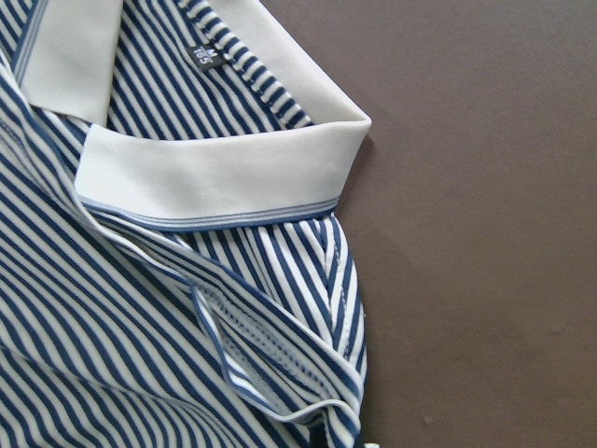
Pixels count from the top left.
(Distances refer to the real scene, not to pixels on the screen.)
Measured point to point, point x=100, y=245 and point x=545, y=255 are 20cm apart.
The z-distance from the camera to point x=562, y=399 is 18cm.
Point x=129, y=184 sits 20cm from the camera.
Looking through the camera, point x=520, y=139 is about 19cm away.
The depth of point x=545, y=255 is 19cm.
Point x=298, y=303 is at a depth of 18cm.
